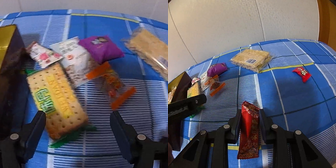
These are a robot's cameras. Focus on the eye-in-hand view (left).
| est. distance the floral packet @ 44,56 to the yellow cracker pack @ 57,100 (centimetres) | 6.8 |
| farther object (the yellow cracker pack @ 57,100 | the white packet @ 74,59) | white packet |
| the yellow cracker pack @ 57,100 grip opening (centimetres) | 4.7 |
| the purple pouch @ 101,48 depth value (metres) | 0.162 |
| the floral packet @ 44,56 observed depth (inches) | 6.5 |
